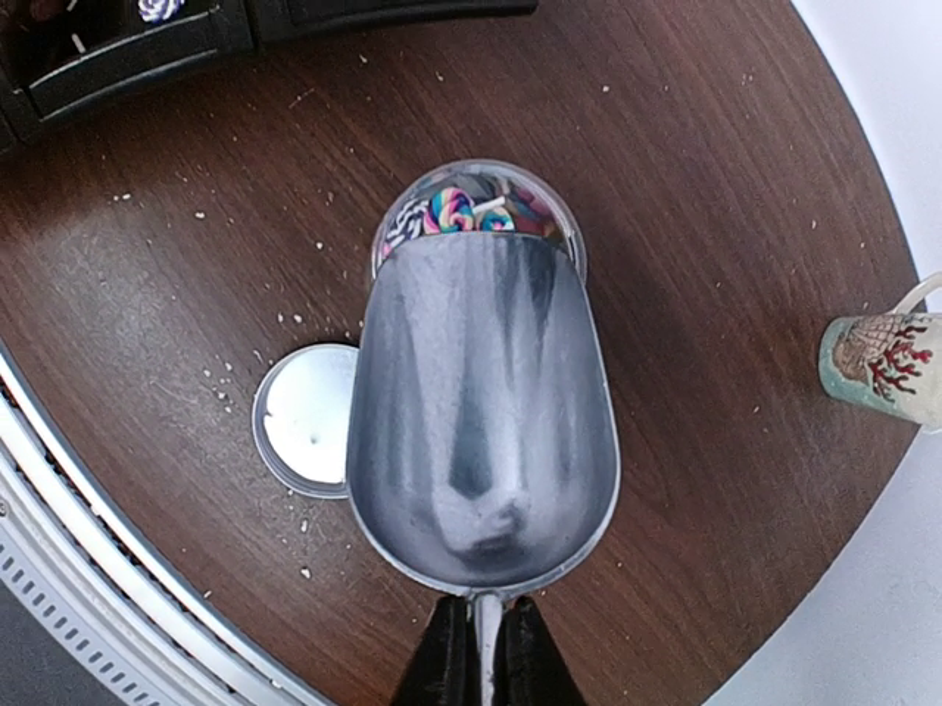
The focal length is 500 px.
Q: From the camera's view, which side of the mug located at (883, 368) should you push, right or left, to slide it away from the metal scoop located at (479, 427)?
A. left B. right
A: A
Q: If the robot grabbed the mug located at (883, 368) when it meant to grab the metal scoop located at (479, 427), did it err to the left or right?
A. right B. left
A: A
